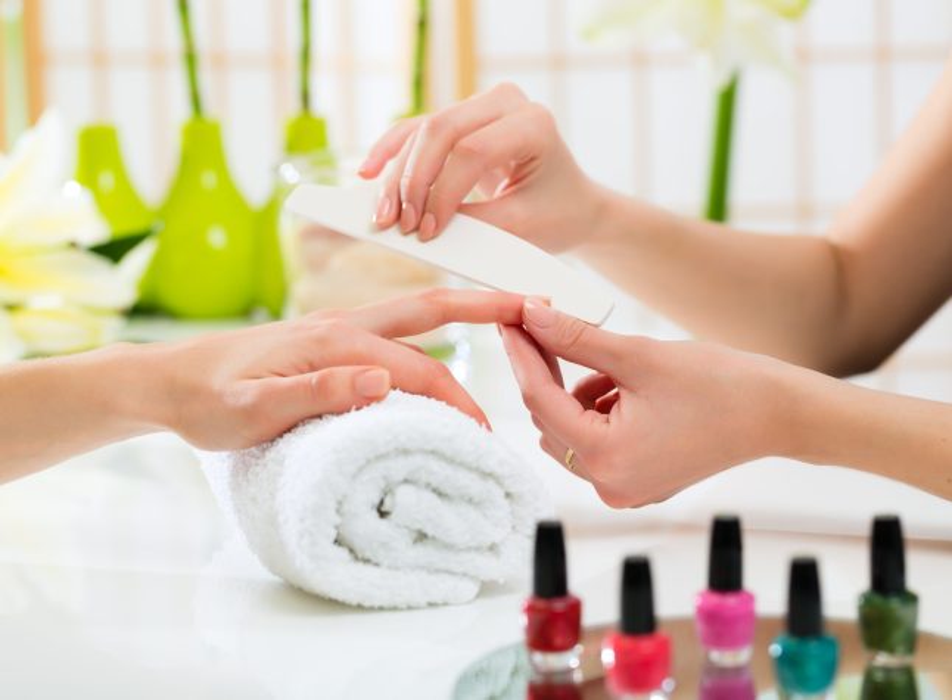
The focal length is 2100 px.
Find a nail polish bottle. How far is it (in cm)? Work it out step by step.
Location: (725, 599)
Opposite edges: (724, 516), (727, 665)
Apparent span = sqrt((727 - 724)**2 + (665 - 516)**2) = 149 px
Actual span ~ 7.8 cm
Depth = focal length * actual span / apparent span = 2100 * 7.8 / 149 = 109.9 cm
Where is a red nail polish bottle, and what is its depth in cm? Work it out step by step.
Location: (551, 607)
Opposite edges: (548, 520), (554, 672)
Apparent span = sqrt((554 - 548)**2 + (672 - 520)**2) = 152 px
Actual span ~ 8.0 cm
Depth = focal length * actual span / apparent span = 2100 * 8.0 / 152 = 110.5 cm
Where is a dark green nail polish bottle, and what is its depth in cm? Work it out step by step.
Location: (887, 599)
Opposite edges: (886, 516), (890, 665)
Apparent span = sqrt((890 - 886)**2 + (665 - 516)**2) = 149 px
Actual span ~ 7.9 cm
Depth = focal length * actual span / apparent span = 2100 * 7.9 / 149 = 111.3 cm
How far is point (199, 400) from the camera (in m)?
1.417
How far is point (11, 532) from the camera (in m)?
1.604
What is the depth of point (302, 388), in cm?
138.6
